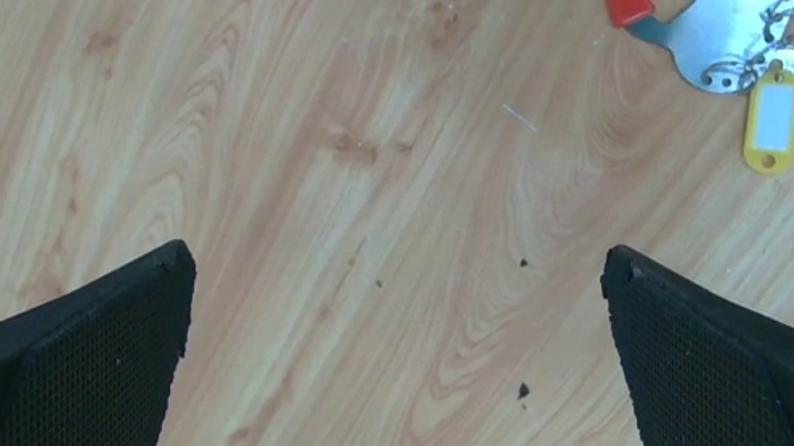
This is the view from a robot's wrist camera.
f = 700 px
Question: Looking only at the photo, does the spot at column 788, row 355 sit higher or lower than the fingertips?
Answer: The spot at column 788, row 355 is lower in the photo.

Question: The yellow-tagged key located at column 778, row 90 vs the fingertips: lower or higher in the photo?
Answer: In the photo, the yellow-tagged key located at column 778, row 90 appears higher than the fingertips.

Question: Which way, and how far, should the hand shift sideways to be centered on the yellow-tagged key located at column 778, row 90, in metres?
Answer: Roughly 0.176 metres to the right.

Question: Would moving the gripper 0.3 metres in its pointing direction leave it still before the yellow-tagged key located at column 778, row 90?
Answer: no

